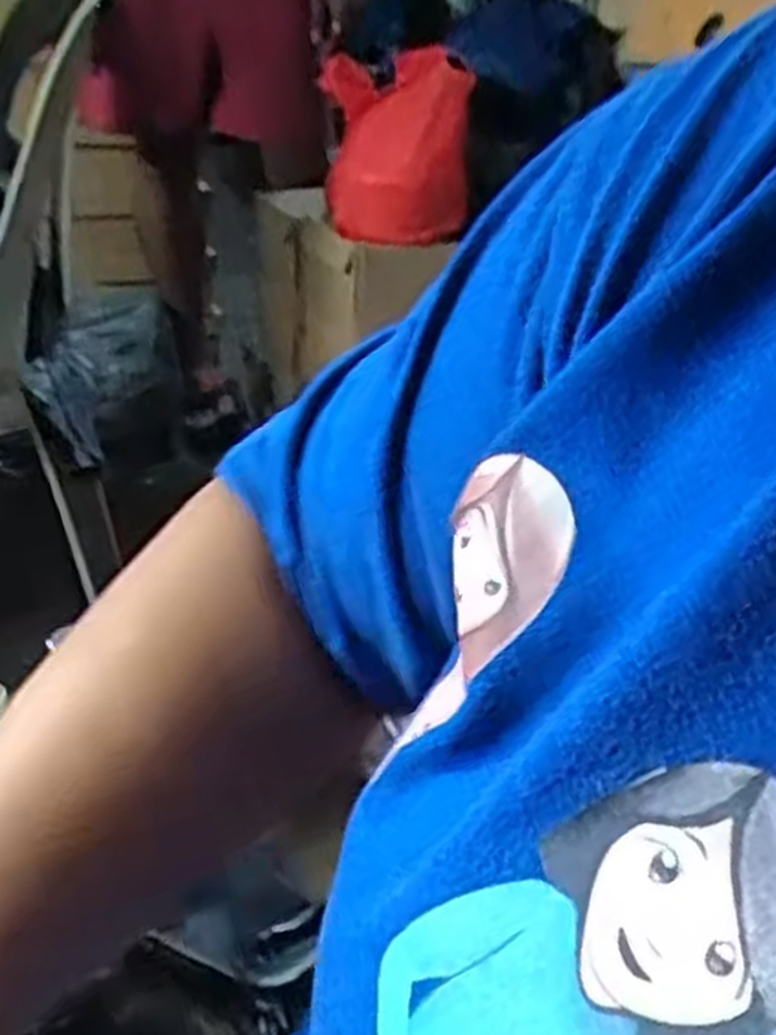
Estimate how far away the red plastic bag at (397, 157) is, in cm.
109.4
